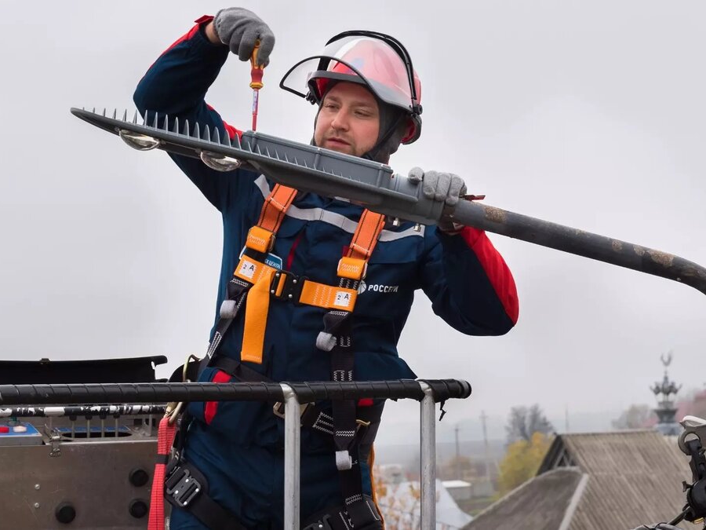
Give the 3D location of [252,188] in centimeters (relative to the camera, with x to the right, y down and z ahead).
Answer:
(-34, -26, 405)

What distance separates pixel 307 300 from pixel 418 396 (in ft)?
1.63

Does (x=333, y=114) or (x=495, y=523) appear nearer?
(x=333, y=114)

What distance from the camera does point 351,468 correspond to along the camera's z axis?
386 centimetres

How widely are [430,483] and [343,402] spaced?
0.37 m

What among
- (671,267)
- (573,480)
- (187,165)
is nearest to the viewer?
(671,267)

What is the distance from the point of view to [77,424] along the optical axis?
461 cm

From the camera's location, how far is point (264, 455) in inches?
149

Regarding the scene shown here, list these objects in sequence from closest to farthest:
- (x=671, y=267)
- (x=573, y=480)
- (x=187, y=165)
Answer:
1. (x=671, y=267)
2. (x=187, y=165)
3. (x=573, y=480)

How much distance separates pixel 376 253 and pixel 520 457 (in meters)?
76.1

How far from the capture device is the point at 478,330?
3.97 meters

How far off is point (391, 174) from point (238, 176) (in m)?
1.05

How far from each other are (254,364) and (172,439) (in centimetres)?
40

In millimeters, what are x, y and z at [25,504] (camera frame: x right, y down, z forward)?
(-1192, 871, 4333)

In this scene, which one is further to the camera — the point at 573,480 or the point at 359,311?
the point at 573,480

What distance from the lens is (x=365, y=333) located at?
399cm

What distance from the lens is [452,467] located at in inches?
2810

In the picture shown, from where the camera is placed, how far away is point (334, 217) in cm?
395

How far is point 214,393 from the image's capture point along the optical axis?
127 inches

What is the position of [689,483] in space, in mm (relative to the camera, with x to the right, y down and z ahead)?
(936, 606, 3341)

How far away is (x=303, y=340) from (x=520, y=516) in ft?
120

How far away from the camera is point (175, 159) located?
13.1 feet
